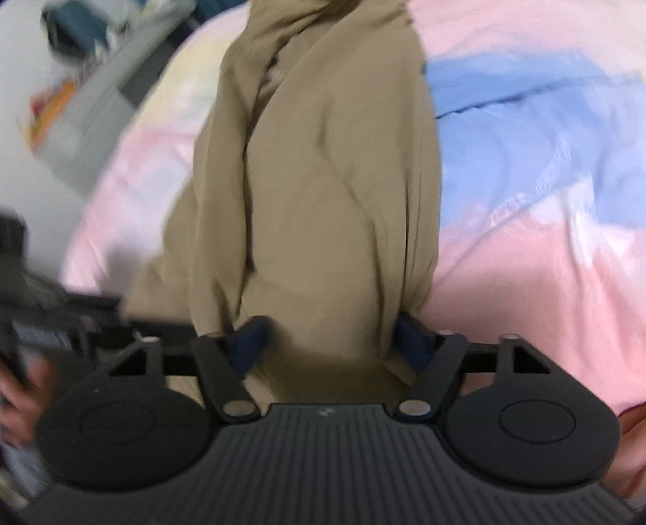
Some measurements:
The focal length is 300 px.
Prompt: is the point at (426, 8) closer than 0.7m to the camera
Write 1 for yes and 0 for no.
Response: 1

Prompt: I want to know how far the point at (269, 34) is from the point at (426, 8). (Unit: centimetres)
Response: 20.3cm.

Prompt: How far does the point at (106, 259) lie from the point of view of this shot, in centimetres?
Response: 30.1cm.

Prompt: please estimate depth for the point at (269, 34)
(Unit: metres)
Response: 0.284m.

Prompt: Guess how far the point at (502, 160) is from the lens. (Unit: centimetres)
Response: 16.5cm.

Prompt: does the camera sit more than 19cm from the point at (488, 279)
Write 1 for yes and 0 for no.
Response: 0

